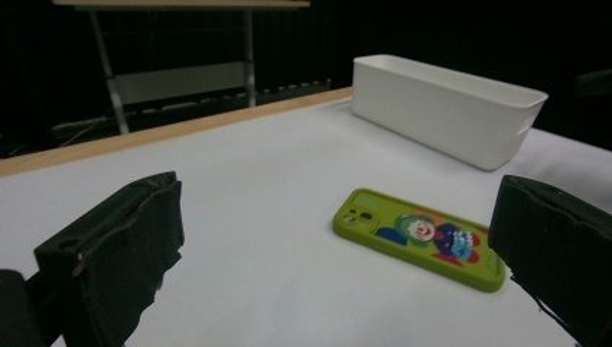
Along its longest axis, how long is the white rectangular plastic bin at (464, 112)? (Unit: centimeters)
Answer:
26cm
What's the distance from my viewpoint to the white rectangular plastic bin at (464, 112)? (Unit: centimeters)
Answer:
41cm
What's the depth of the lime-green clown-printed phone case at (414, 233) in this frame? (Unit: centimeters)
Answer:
29cm
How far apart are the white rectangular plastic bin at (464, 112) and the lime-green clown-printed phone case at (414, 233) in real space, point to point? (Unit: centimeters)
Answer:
21cm
